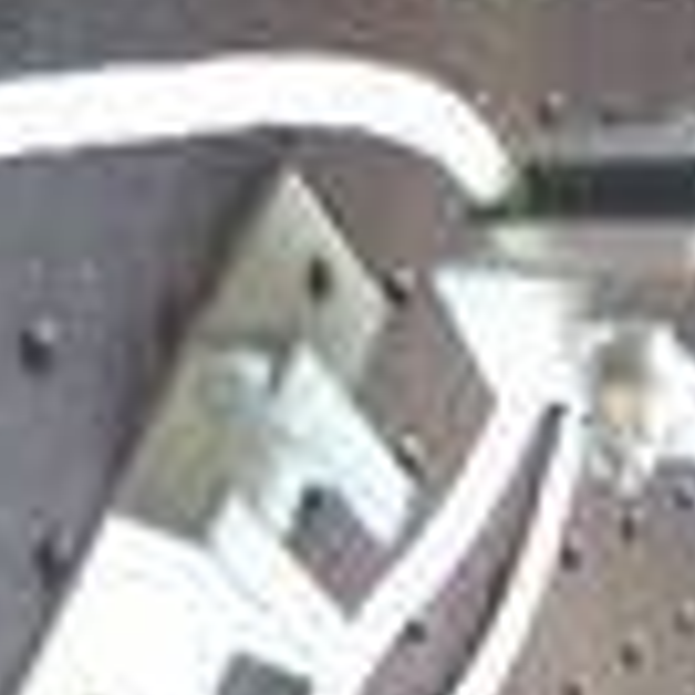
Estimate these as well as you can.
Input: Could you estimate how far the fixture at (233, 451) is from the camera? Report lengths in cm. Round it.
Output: 18 centimeters
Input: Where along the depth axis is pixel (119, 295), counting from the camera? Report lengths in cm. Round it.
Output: 17 centimeters
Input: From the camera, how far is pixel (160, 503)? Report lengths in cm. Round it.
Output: 17 centimeters
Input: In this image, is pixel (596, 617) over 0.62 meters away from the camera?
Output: No
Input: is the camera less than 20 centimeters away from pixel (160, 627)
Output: Yes
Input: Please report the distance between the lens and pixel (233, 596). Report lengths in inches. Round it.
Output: 6 inches
